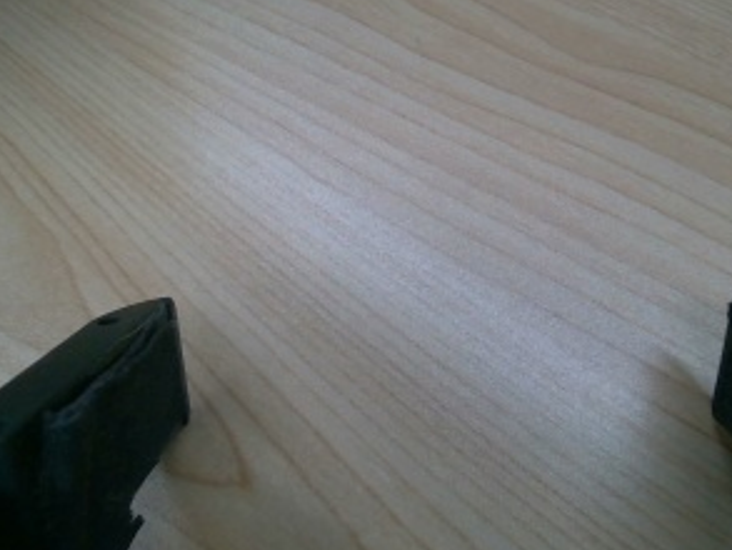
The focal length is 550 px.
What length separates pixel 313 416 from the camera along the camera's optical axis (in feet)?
0.316

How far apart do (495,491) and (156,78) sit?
0.120m

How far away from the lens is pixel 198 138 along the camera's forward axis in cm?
12.6

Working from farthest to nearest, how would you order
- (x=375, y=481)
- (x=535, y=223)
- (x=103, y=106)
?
(x=103, y=106) → (x=535, y=223) → (x=375, y=481)

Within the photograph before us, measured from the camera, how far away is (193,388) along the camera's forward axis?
0.100 metres

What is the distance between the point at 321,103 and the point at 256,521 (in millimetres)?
90

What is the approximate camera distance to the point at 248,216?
0.116 metres

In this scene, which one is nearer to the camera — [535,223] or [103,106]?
[535,223]

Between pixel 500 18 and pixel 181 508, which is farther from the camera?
pixel 500 18

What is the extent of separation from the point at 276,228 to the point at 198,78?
4.9 centimetres

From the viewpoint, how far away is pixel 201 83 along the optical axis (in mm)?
134

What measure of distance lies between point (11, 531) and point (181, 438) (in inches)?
1.76

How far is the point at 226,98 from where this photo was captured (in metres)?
0.131

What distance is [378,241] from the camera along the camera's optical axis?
0.365 feet

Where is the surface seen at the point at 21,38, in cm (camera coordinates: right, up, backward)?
(-8.8, 6.1, -14.4)

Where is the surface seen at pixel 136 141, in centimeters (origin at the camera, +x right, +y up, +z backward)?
(-5.2, 3.0, -12.6)

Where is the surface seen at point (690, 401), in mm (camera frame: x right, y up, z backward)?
(58, -23, -93)

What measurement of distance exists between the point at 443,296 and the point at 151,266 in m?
0.059

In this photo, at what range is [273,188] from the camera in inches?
4.67

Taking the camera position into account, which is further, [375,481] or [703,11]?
[703,11]

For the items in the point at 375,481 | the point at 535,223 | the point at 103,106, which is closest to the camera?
the point at 375,481

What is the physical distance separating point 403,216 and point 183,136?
5.5 centimetres

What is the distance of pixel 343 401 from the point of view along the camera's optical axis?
3.82 inches
